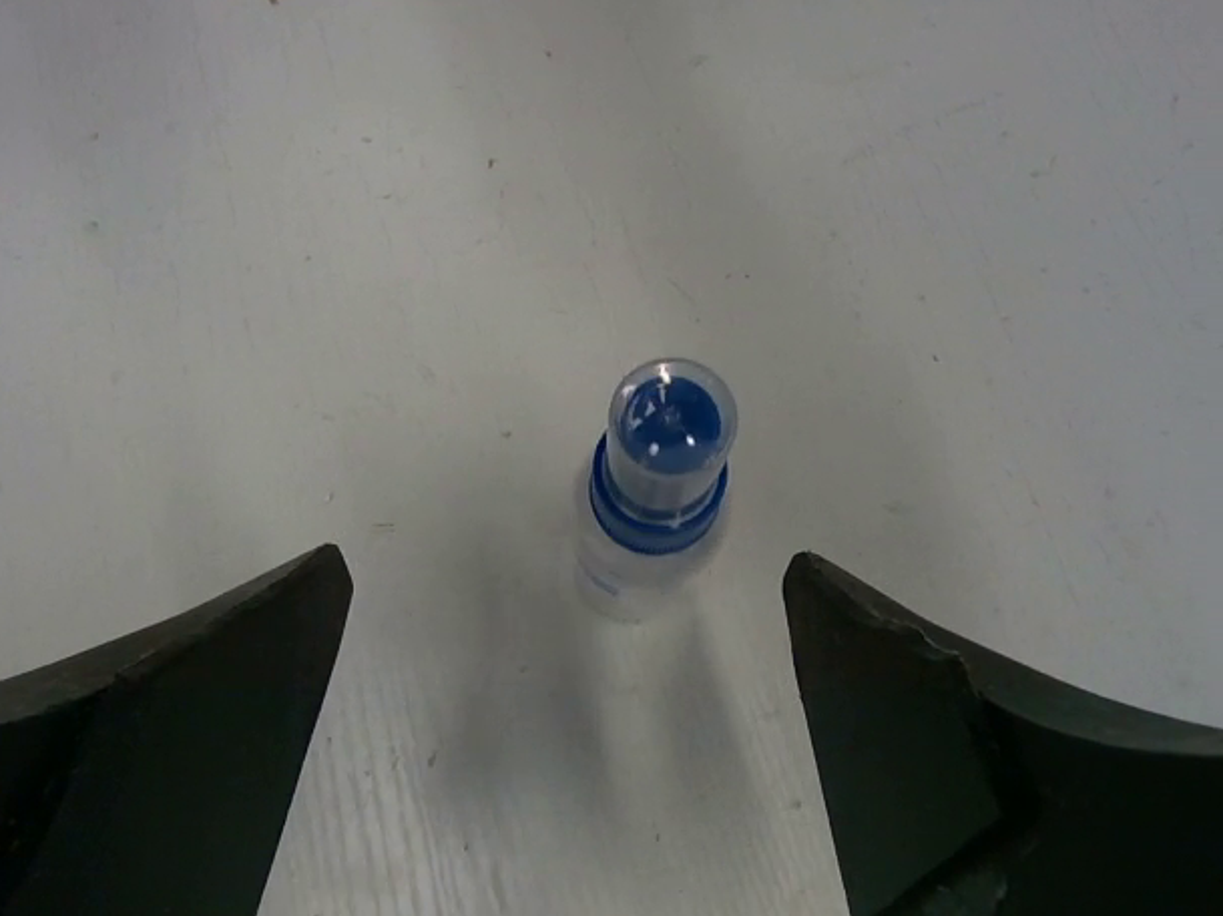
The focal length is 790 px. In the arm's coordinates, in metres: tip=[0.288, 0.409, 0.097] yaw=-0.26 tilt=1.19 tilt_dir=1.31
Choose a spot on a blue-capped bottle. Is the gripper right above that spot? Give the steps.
Blue-capped bottle: at (651, 491)
Where the gripper would land: (570, 623)
Gap right in the picture ≈ 0.014 m
Gap up in the picture ≈ 0.004 m
Picture right, in the arm's axes = (cos(yaw), sin(yaw)) = (cos(-0.26), sin(-0.26)) = (0.966, -0.257)
Picture up, in the arm's axes = (-sin(yaw), cos(yaw)) = (0.257, 0.966)
Move = gap right × picture right + gap up × picture up = 0.014 × (0.966, -0.257) + 0.004 × (0.257, 0.966) = (0.015, 0.000) m
New position = tip + move = (0.288, 0.409) + (0.015, 0.000) = (0.303, 0.409) m
Length of the move = √(0.015² + 0.000²) = 0.015 m
Lined up (within 0.02 m)? 0.015 < 0.02, so yes
